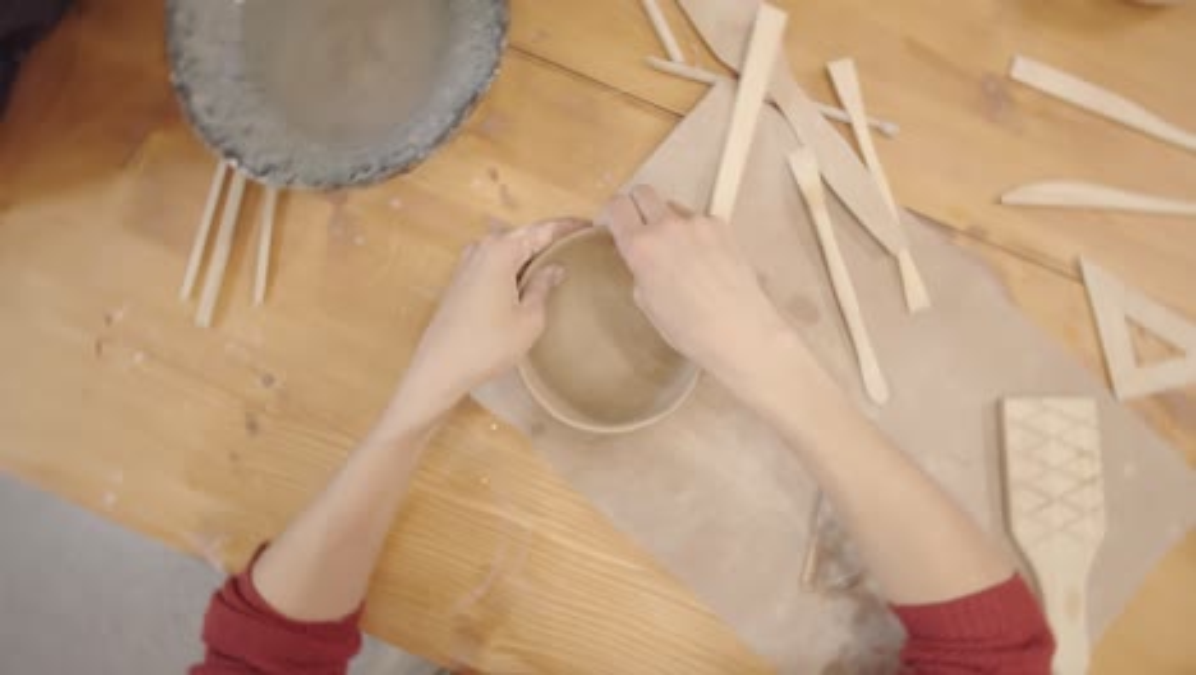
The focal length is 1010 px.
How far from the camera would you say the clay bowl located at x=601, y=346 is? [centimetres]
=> roughly 65.1cm
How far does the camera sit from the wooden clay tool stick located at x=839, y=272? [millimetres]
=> roughly 665mm
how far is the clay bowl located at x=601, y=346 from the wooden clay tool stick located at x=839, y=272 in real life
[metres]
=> roughly 0.165m
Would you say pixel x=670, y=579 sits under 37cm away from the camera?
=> no
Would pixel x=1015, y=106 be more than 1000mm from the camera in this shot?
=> no
